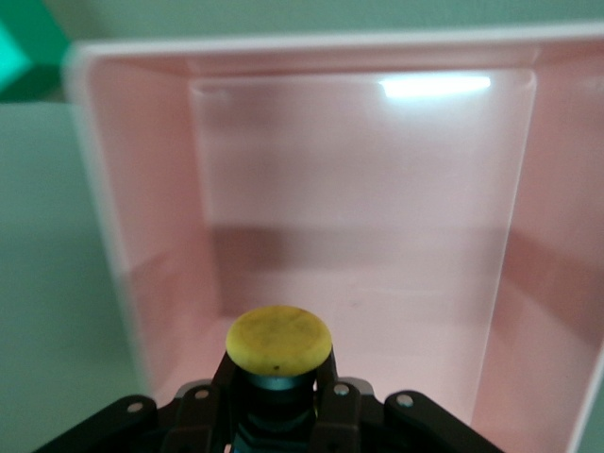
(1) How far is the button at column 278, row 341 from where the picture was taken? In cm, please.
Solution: 13.3cm from the camera.
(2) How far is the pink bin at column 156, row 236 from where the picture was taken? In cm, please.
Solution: 21.9cm from the camera.
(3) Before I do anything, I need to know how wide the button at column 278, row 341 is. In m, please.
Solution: Somewhere near 0.040m.
